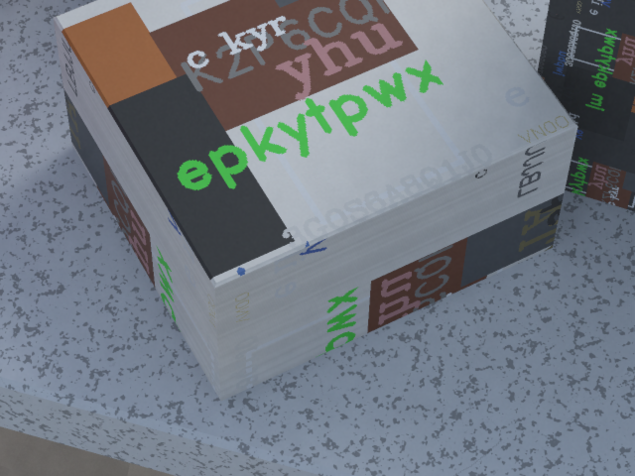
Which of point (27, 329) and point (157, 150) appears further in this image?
point (27, 329)

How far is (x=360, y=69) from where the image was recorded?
54.7 centimetres

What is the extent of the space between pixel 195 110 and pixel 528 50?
13.7 cm

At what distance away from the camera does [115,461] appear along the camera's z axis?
57.37 inches

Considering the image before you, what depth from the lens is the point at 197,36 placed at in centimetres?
55.3

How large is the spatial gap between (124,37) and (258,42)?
37mm

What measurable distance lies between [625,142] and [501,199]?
0.152 feet

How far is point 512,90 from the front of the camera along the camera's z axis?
1.784 ft

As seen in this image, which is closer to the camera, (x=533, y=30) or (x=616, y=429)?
(x=616, y=429)

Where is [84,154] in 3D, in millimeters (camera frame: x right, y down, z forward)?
(-69, -25, 595)

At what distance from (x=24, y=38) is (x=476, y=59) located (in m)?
0.16

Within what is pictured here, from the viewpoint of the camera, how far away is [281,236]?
1.697 feet

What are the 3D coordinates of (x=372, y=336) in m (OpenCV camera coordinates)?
(0.016, 0.028, 0.573)

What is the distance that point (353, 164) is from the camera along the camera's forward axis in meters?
0.53

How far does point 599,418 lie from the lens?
0.56 meters

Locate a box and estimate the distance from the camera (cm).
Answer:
(311, 162), 53.0 cm

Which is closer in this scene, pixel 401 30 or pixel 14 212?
pixel 401 30

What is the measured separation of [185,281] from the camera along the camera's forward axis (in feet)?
1.77
